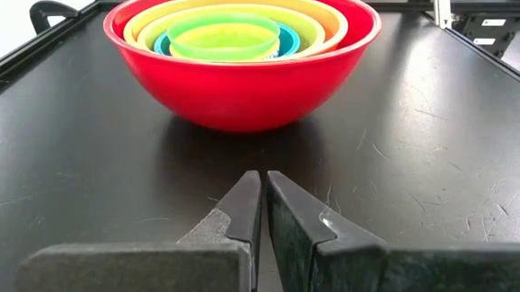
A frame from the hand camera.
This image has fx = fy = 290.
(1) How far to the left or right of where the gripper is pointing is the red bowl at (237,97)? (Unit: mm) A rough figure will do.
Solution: 9 mm to the left.
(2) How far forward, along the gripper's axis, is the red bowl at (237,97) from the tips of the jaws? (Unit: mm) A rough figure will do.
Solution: 110 mm.
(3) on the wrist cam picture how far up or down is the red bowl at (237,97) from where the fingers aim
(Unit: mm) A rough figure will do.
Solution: 9 mm up.
